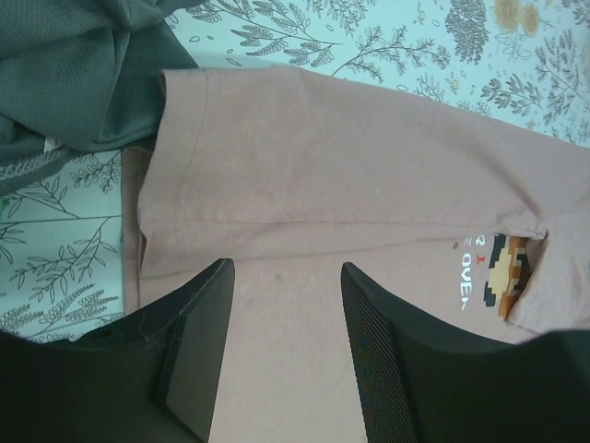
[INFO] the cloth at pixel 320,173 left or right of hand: right
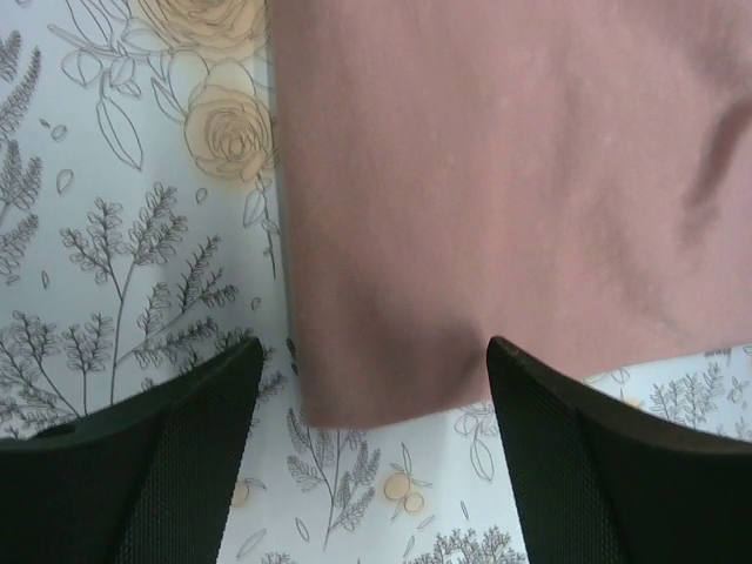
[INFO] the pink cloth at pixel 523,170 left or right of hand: right
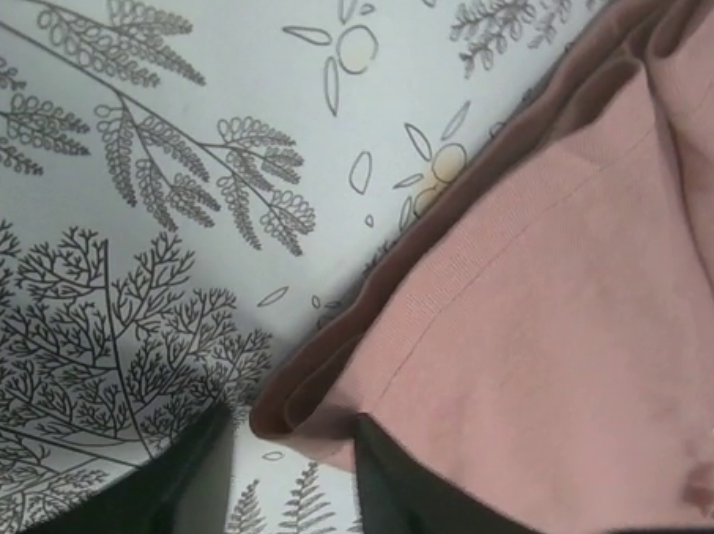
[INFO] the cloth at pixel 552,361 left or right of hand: right
